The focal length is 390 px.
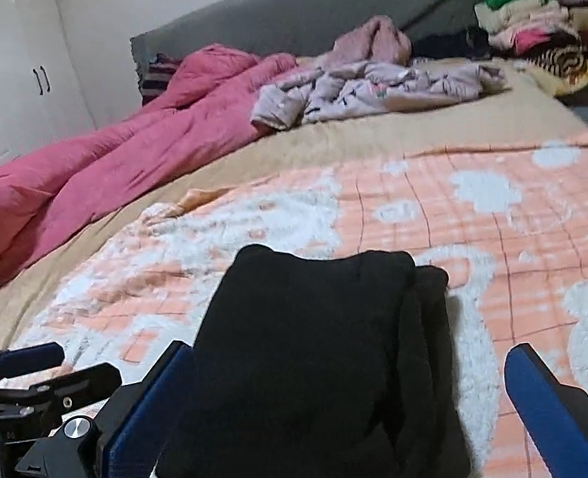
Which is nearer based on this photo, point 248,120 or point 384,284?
point 384,284

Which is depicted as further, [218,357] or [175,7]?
[175,7]

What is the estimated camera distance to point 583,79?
1.07 m

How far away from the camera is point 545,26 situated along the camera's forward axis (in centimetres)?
111.6

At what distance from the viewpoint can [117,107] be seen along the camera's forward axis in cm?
260.7

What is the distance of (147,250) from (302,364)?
1.519ft

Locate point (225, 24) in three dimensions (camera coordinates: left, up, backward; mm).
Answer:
(436, 1231, -1960)

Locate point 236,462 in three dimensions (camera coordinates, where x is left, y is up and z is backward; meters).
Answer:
(0.038, -0.132, -0.200)

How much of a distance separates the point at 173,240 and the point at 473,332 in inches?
19.18

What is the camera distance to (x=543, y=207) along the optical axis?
396 millimetres

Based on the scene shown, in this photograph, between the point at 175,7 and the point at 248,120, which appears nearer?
the point at 248,120

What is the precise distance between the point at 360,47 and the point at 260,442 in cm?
166.1

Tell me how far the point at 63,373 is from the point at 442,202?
538 mm

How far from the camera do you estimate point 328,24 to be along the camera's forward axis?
1808 millimetres

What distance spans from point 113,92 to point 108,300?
8.591 ft

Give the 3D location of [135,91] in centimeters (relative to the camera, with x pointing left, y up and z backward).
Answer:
(118.7, 105.7, -249.3)

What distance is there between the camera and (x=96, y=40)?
234.9 cm

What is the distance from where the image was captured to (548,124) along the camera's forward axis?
617 millimetres

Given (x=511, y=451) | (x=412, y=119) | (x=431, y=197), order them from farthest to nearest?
1. (x=412, y=119)
2. (x=431, y=197)
3. (x=511, y=451)

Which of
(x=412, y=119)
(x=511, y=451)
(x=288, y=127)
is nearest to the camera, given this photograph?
(x=511, y=451)

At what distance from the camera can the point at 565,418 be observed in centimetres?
6.4

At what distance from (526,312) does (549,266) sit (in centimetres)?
7.0

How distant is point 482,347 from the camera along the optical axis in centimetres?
26.4
